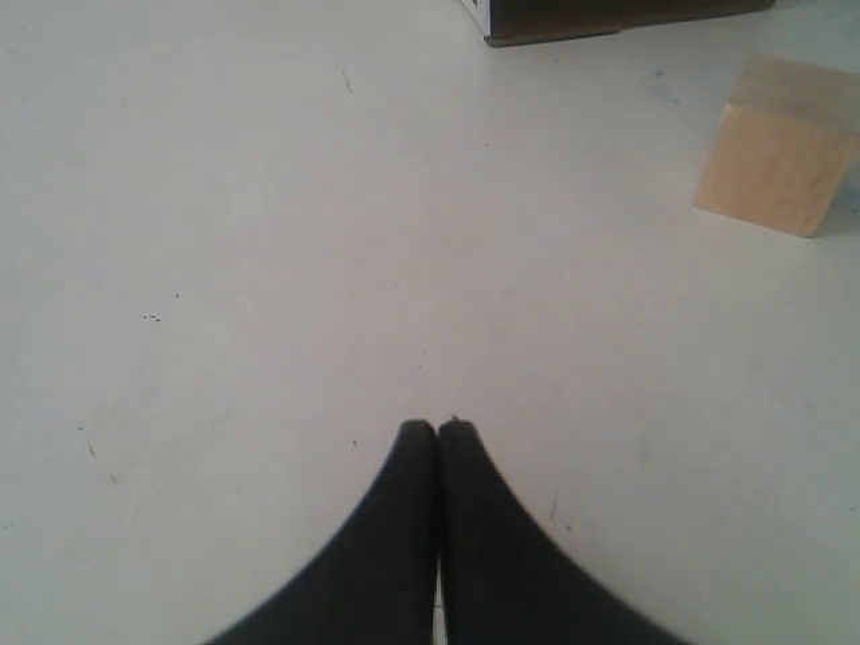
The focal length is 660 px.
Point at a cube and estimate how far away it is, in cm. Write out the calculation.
Pixel: (782, 164)
Edge pixels: (759, 223), (812, 65)
Apparent size = √((812 - 759)² + (223 - 65)²) = 167 px
Actual size ≈ 7.8 cm
Distance = focal length × actual size / apparent size = 660 × 7.8 / 167 = 30.8 cm
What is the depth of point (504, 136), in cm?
38.3
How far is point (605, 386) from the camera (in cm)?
25.2
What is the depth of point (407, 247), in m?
0.312
